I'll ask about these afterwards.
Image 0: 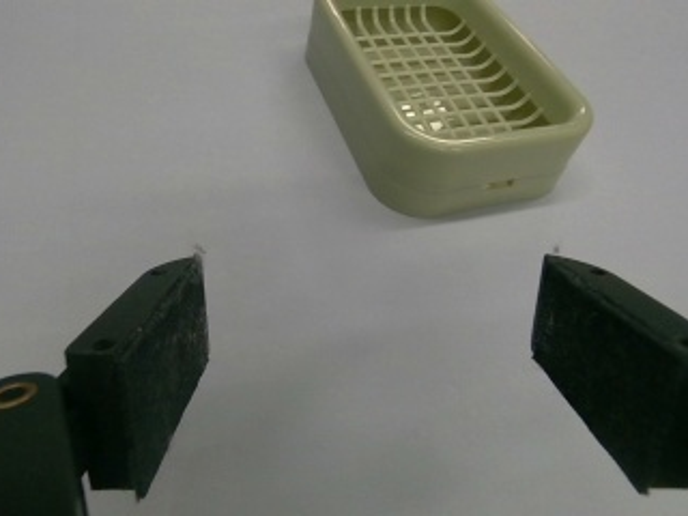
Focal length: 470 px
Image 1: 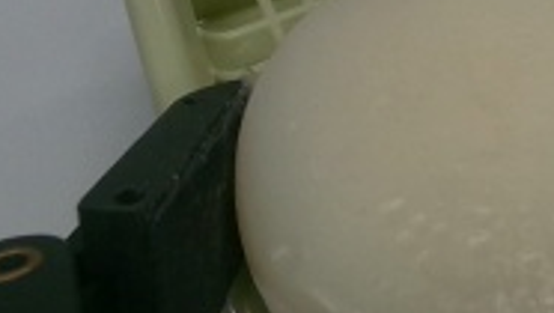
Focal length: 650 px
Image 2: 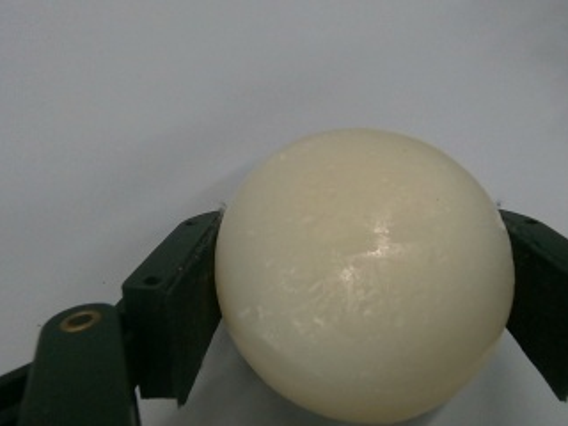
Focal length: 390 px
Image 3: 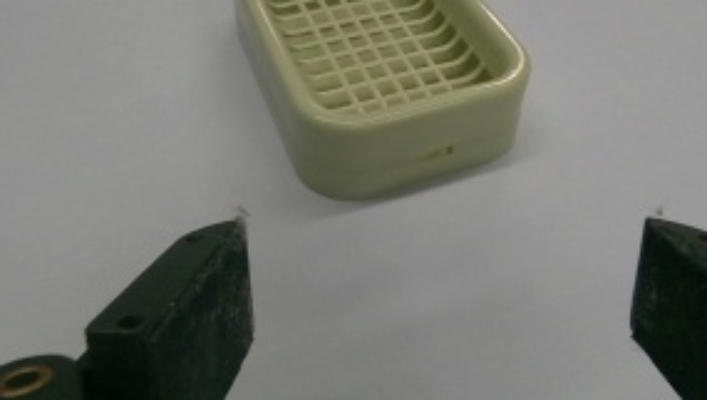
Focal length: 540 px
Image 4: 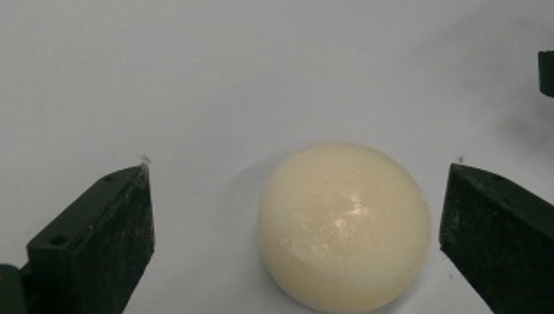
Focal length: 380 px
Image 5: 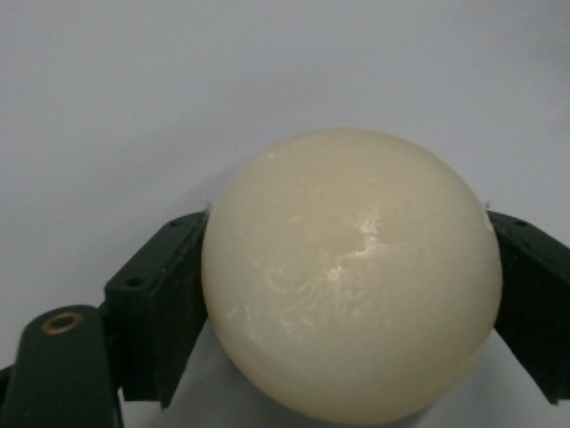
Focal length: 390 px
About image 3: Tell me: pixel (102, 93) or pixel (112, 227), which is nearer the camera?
Pixel (112, 227).
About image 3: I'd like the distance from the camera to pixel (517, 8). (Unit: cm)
25.8 centimetres.
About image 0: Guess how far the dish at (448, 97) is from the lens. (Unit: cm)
19.8 centimetres.
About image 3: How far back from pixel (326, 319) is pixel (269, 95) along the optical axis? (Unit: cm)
4.5 centimetres.
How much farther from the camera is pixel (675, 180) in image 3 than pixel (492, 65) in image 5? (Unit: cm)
3.7 centimetres.
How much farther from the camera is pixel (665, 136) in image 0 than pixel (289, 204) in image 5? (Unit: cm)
15.9 centimetres.
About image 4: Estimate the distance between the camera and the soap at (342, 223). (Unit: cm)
13.9 centimetres.
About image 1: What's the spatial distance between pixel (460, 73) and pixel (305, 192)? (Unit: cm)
2.3 centimetres.
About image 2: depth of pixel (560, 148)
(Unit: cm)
13.3 centimetres.
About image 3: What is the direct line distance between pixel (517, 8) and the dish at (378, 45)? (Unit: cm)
8.9 centimetres.
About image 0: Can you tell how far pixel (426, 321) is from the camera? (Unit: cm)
15.3 centimetres.
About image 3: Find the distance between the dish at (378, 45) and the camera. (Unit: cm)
21.1 centimetres.
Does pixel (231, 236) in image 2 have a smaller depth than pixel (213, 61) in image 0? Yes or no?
Yes.
